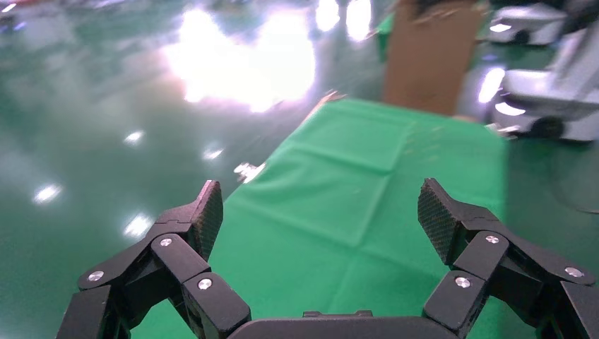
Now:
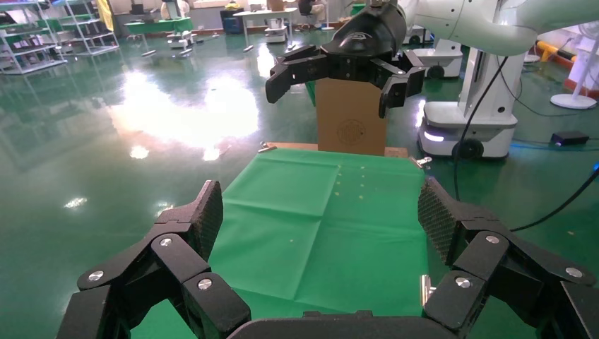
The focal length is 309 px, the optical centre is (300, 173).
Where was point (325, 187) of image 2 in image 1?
[394, 143]
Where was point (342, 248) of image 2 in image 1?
[410, 206]
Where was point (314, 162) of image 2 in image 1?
[383, 116]
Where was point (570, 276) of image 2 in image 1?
on the gripper
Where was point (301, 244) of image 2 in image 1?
[368, 195]
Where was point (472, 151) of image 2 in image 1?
[552, 130]
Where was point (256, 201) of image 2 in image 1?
[322, 148]
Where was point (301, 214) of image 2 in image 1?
[368, 167]
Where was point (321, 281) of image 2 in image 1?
[387, 234]
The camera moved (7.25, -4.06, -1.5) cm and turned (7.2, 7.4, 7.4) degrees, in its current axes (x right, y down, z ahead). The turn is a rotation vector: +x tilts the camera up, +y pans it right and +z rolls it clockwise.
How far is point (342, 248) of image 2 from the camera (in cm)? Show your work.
Same point in image 1: (410, 206)
Lens distortion: small
Corrected for the turn = (410, 206) rotated by (-7.2, -7.4, -7.4) degrees = (374, 232)
Parallax in x = 374 - 342 = 32 px
Pixels from centre = 374 - 300 = 74 px
Depth = (focal length × move right - pixels from centre × move ahead) / parallax = (309 × 7.25 - 74 × (-1.5)) / 32 = (2240.25 - (-111)) / 32 = 2351.25 / 32 = 73.5 cm
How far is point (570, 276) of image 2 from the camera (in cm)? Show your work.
Same point in image 1: it moves with the camera, so can't triangulate
Depth by eye ≈ 8.9 cm
